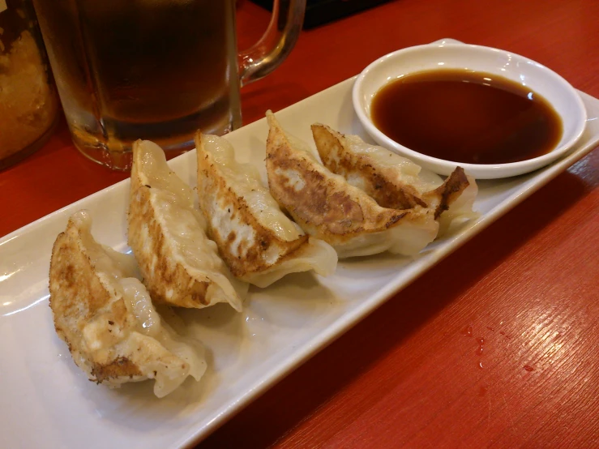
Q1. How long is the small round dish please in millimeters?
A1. ~102 mm

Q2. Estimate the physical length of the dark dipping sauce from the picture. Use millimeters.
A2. ~81 mm

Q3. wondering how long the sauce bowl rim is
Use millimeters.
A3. ~87 mm

